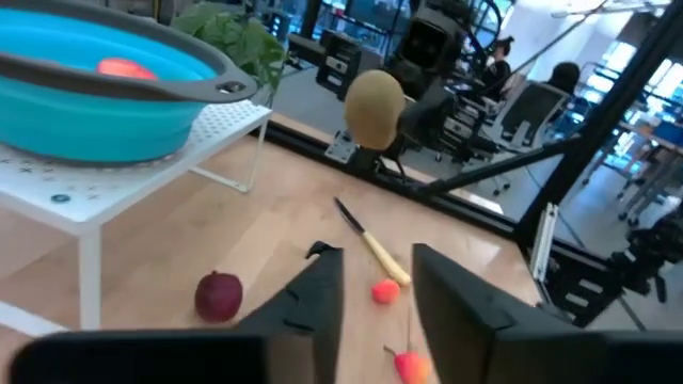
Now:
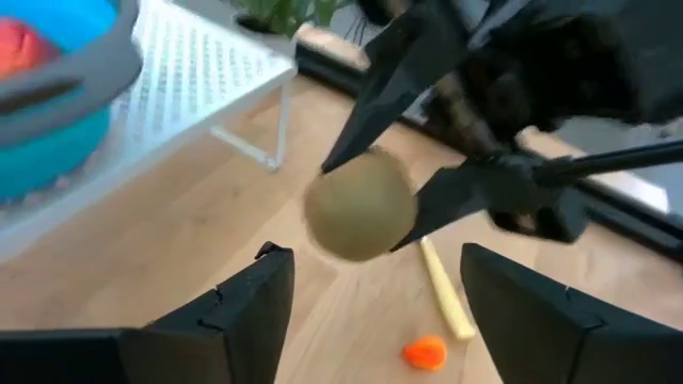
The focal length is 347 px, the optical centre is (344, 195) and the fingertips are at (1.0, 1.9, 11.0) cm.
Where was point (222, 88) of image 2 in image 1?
[235, 120]
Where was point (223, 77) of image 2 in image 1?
[233, 116]
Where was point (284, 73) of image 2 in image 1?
[266, 114]
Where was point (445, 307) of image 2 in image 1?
[390, 267]
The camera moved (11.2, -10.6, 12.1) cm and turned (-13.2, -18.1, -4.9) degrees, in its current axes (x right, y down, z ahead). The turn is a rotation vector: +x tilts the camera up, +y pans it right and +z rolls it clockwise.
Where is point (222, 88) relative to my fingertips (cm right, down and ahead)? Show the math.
Match in image 1: (235, 120)
Lens distortion: small
Corrected for the turn = (235, 120) rotated by (13.2, 18.1, 4.9) degrees = (355, 31)
Shift in x = 355 - 222 = 133 px
Pixels from centre = 355 - 344 = 11 px
Depth = (focal length * move right - pixels from centre * move ahead) / shift = (347 * 11.2 - 11 * 12.1) / 133 = (3886.4 - 133.1) / 133 = 3753.3 / 133 = 28.2 cm
Right of the camera: about -10.0 cm
Down from the camera: about -8.9 cm
Offset = (right, down, depth) - fingertips = (-10.0, -8.9, 28.2) - (1.0, 1.9, 11.0) = (-11.0, -10.8, 17.2) cm
If I closed now, would that point be between the fingertips? no
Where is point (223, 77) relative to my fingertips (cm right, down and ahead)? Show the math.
Match in image 1: (233, 116)
Lens distortion: small
Corrected for the turn = (233, 116) rotated by (13.2, 18.1, 4.9) degrees = (353, 26)
Shift in x = 353 - 223 = 130 px
Pixels from centre = 353 - 344 = 9 px
Depth = (focal length * move right - pixels from centre * move ahead) / shift = (347 * 11.2 - 9 * 12.1) / 130 = (3886.4 - 108.9) / 130 = 3777.5 / 130 = 29.1 cm
Right of the camera = (x - centre x) * depth / focal length = (223 - 344) * 29.1 / 347 = -10.1 cm
Down from the camera = (y - centre y) * depth / focal length = (77 - 195) * 29.1 / 347 = -9.9 cm
Offset = (right, down, depth) - fingertips = (-10.1, -9.9, 29.1) - (1.0, 1.9, 11.0) = (-11.1, -11.8, 18.1) cm
If I closed now, would that point be between the fingertips? no
